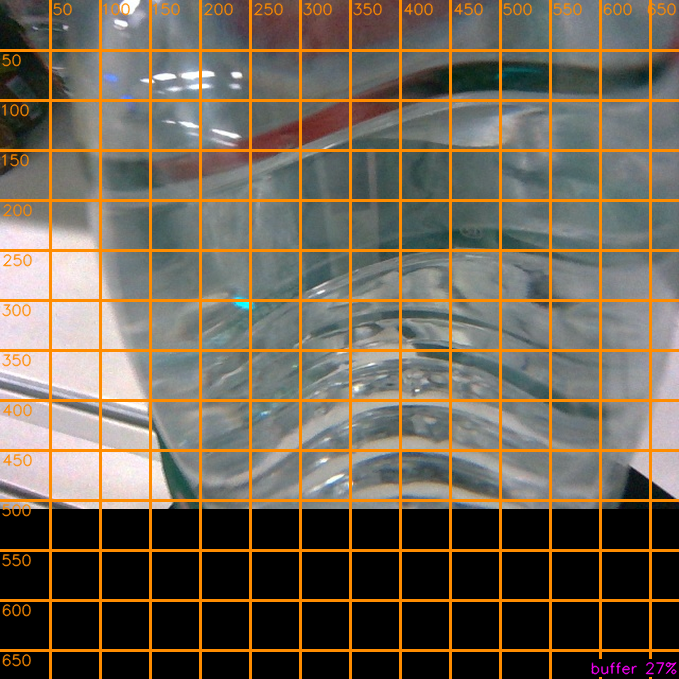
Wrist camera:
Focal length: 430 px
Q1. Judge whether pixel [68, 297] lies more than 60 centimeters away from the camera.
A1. no

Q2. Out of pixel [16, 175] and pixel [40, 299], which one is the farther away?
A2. pixel [16, 175]

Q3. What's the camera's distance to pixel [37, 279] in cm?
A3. 29.1 centimeters

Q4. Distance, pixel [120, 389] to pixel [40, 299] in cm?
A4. 10.2 centimeters

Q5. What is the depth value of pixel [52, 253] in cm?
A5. 30.3 centimeters

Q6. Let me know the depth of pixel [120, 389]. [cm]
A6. 23.2 centimeters

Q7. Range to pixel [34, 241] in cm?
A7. 31.5 centimeters

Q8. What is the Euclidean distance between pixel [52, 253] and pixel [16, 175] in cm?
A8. 12.9 centimeters

